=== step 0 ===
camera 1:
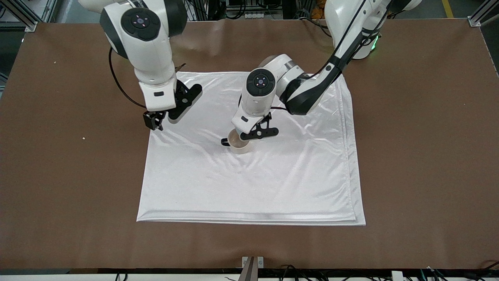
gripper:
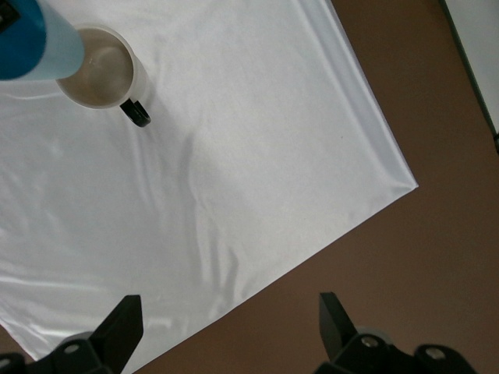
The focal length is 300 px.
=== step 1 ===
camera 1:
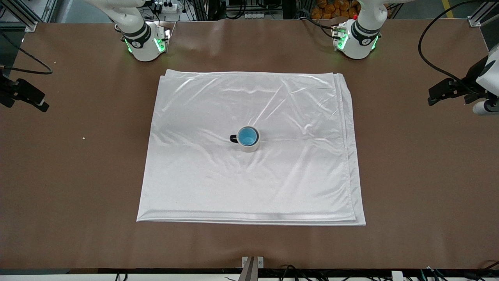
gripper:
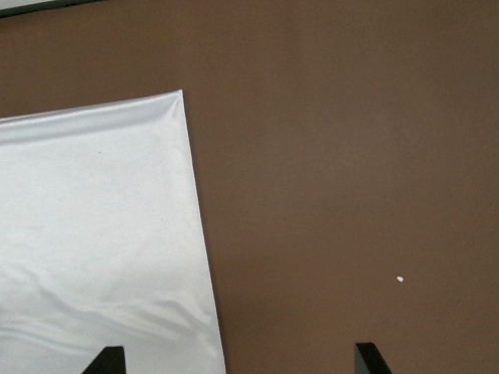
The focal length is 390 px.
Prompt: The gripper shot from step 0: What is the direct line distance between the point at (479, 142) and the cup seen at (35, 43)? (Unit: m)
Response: 0.665 m

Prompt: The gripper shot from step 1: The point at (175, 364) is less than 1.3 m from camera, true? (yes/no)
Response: yes

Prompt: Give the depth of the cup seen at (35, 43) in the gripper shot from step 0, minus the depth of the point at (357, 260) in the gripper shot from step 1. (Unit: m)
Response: -0.372 m

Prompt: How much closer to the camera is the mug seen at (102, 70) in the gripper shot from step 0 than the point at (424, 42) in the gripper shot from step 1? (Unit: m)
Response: 0.205 m

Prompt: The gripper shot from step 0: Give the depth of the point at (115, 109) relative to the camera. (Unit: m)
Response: 0.438 m

